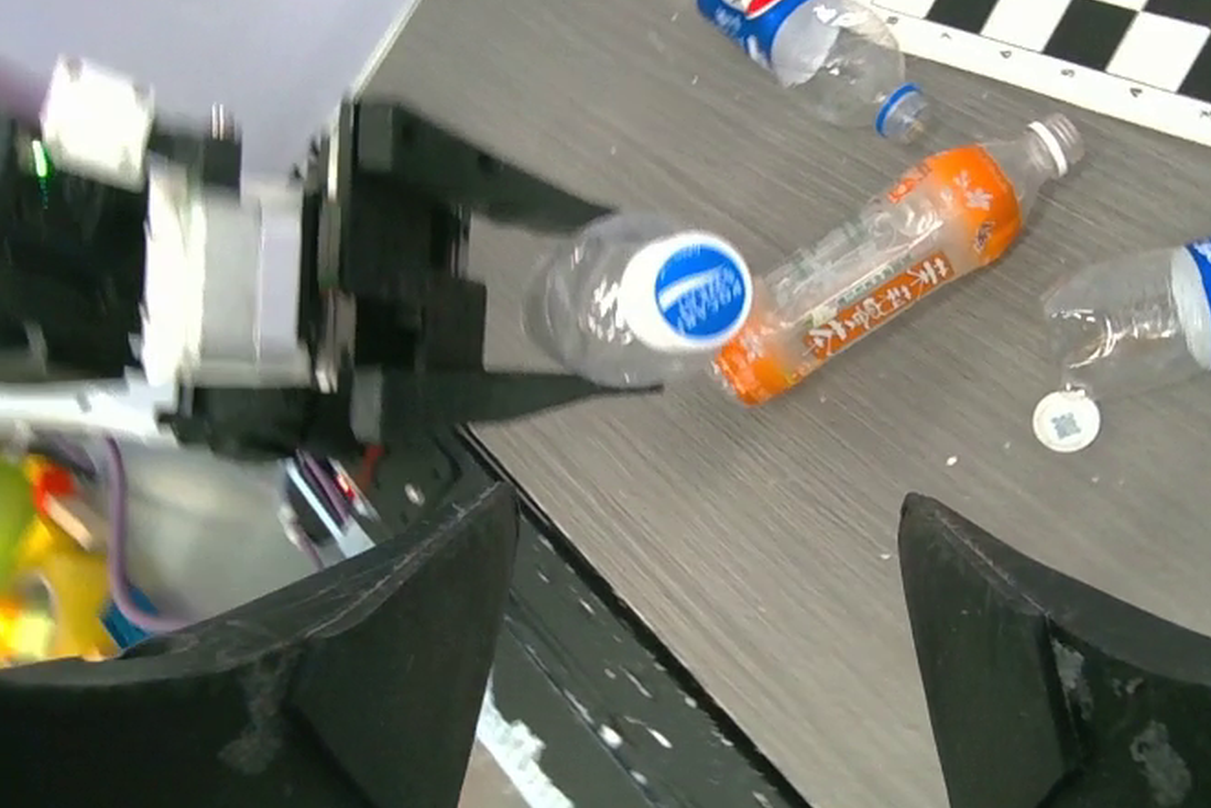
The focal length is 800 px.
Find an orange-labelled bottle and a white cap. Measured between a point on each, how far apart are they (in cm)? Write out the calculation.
Orange-labelled bottle: pixel (938, 228), depth ≈ 38.4 cm
White cap: pixel (684, 292), depth ≈ 20.0 cm
Gap across the image ≈ 13.0 cm
Depth gap = 38.4 - 20.0 = 18.4 cm
Straight-line distance = sqrt(gap across the image^2 + depth gap^2) = sqrt(13.0^2 + 18.4^2) = 22.5 cm
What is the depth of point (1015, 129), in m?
0.435
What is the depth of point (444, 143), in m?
0.256
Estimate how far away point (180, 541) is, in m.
0.674
